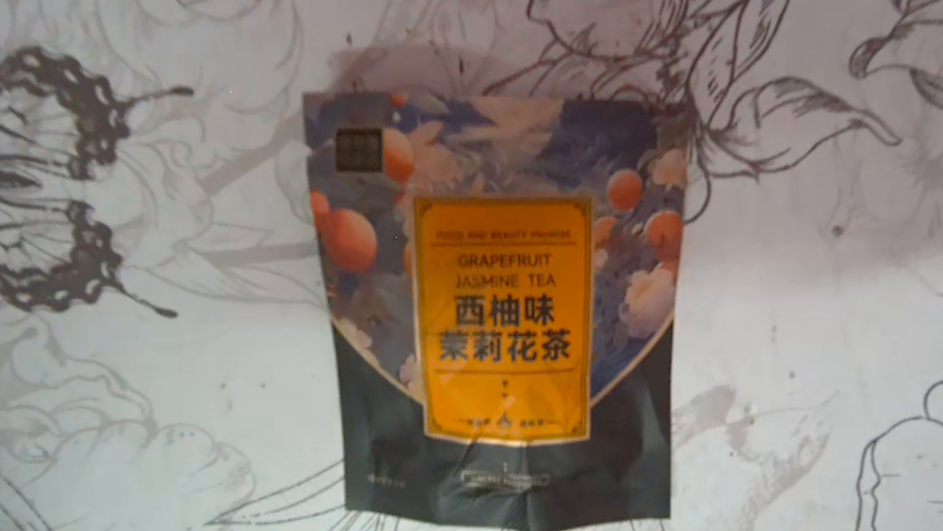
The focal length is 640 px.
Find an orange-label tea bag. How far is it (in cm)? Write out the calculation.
Pixel: (503, 277)
Endpoints: (502, 198), (504, 443)
Size in the image = sqrt((504 - 502)**2 + (443 - 198)**2) = 245 px
Physical size ~ 5.1 cm
Depth = focal length * physical size / size in the image = 640 * 5.1 / 245 = 13.3 cm
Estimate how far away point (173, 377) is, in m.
0.144
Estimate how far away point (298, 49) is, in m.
0.133
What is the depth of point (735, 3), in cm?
13.4
